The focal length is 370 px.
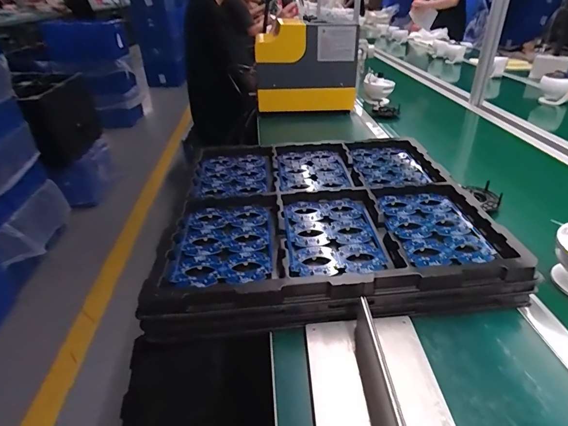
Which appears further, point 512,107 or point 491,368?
point 512,107

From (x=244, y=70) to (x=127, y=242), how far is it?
3.264 ft

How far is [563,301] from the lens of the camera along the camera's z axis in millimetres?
562

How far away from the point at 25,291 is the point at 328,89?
1.503m

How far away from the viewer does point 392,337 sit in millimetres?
447

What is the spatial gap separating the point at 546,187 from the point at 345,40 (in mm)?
945

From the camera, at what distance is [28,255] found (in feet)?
5.309

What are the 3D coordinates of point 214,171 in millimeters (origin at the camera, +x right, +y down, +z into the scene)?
(-144, -88, 789)

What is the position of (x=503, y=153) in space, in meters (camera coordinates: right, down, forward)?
(0.874, -0.239, 1.402)

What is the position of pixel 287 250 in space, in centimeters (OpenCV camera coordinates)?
(0.6, 5.3, 53.1)

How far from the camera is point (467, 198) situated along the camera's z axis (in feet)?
2.051

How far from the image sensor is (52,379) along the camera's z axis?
1.406 meters

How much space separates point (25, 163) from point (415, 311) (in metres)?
1.700

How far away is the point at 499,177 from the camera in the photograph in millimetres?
1436

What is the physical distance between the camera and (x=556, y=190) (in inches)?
51.60

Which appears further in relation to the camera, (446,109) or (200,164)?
(446,109)

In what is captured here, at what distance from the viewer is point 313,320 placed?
48.2cm

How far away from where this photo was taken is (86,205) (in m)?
2.028

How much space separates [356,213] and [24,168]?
1.543m

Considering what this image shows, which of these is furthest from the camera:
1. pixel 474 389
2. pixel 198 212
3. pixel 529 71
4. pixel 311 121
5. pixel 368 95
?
pixel 529 71

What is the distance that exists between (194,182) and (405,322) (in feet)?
1.549

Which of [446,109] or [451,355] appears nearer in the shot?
[451,355]

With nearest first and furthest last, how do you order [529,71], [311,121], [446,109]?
[311,121]
[529,71]
[446,109]
